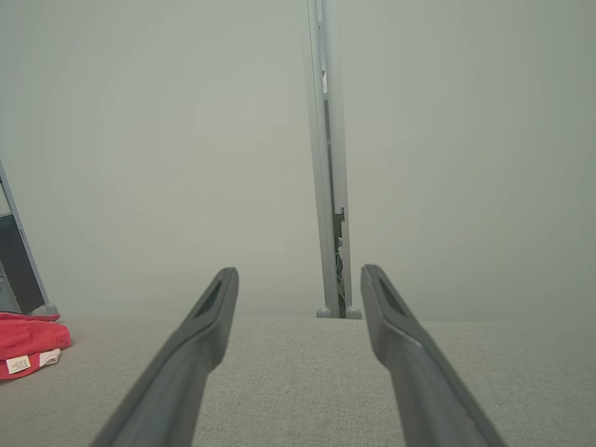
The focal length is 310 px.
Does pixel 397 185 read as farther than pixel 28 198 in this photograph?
No

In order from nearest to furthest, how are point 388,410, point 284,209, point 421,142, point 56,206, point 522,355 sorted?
point 388,410 → point 522,355 → point 421,142 → point 284,209 → point 56,206

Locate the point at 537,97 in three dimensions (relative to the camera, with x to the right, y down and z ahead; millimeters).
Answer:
(439, -231, 548)

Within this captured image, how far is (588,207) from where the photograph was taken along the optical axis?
1.876 feet

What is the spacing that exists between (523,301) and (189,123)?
843 mm

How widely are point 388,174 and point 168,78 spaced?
1.787 feet

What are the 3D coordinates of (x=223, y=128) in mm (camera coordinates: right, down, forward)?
(-171, -218, 701)

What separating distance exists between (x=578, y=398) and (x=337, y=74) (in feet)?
2.011

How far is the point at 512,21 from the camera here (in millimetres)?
526

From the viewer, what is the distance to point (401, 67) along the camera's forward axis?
23.29 inches

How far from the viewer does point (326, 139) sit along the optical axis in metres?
0.671

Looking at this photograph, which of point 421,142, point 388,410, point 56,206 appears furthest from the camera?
point 56,206

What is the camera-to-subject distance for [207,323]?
0.080 meters

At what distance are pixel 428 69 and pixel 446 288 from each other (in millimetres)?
460

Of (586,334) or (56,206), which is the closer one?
(586,334)

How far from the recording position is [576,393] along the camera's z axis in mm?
297

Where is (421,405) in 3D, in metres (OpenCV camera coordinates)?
(0.026, 0.038, 0.064)

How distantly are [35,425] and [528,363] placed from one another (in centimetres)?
55.3

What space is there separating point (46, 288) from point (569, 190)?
1415 mm

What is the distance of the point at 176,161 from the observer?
0.749 m

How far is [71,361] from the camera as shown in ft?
1.395

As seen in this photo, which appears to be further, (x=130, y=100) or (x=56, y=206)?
(x=56, y=206)

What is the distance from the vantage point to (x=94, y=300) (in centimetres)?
93.2
